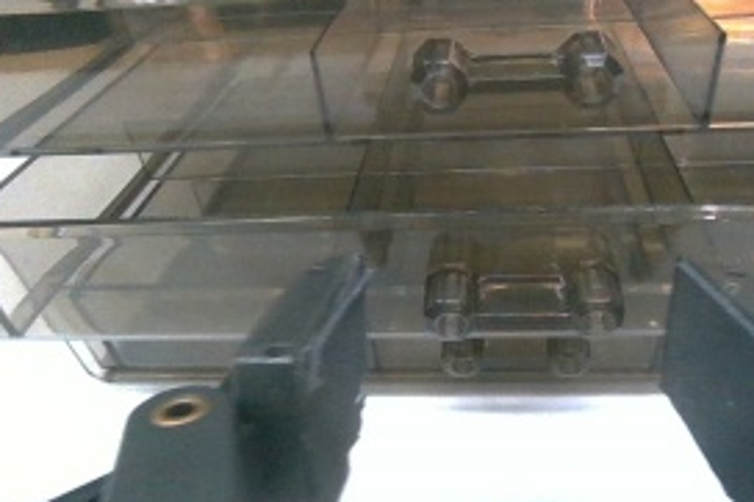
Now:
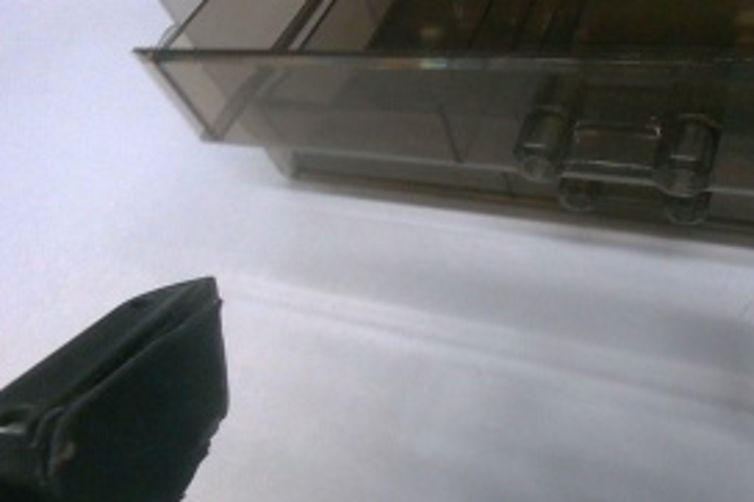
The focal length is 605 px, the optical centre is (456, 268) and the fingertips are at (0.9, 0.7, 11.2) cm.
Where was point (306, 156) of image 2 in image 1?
[129, 348]
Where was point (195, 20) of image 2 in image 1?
[0, 193]
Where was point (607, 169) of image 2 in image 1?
[520, 320]
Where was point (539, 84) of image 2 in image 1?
[433, 244]
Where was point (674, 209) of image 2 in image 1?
[559, 363]
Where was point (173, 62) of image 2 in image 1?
out of view
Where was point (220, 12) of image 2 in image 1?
[31, 186]
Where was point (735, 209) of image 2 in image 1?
[612, 356]
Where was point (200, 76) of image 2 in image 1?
out of view
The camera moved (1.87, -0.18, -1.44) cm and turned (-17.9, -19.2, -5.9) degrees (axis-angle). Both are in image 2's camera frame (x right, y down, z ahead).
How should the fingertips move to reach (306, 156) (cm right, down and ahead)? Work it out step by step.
In image 1: (129, 348)
Lens distortion: small
Corrected for the turn = (129, 348) rotated by (17.9, 19.2, 5.9) degrees = (360, 136)
Disparity in x = 360 - 306 = 54 px
Pixels from centre = 360 - 456 = -96 px
Depth = (focal length × move right - pixels from centre × move ahead) / disparity = (605 × 1.87 - (-96) × (-1.44)) / 54 = (1131.35 - 138.24) / 54 = 993.11 / 54 = 18.4 cm
Right of the camera = (x - centre x) × depth / focal length = (306 - 456) × 18.4 / 605 = -4.6 cm
Down from the camera = (y - centre y) × depth / focal length = (156 - 268) × 18.4 / 605 = -3.4 cm
From the fingertips = (right, down, depth) - fingertips = (-4.6, -3.4, 18.4) - (0.9, 0.7, 11.2) = (-5.5, -4.1, 7.2) cm
Between the fingers? no
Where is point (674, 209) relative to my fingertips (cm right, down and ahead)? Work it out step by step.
In image 1: (559, 363)
Lens distortion: small
Corrected for the turn = (559, 363) rotated by (17.9, 19.2, 5.9) degrees = (788, 194)
Disparity in x = 788 - 674 = 114 px
Pixels from centre = 788 - 456 = 332 px
Depth = (focal length × move right - pixels from centre × move ahead) / disparity = (605 × 1.87 - 332 × (-1.44)) / 114 = (1131.35 - (-478.08)) / 114 = 1609.43 / 114 = 14.1 cm
Right of the camera = (x - centre x) × depth / focal length = (674 - 456) × 14.1 / 605 = 5.1 cm
Down from the camera = (y - centre y) × depth / focal length = (209 - 268) × 14.1 / 605 = -1.4 cm
From the fingertips = (right, down, depth) - fingertips = (5.1, -1.4, 14.1) - (0.9, 0.7, 11.2) = (4.2, -2.1, 2.9) cm
Between the fingers? no
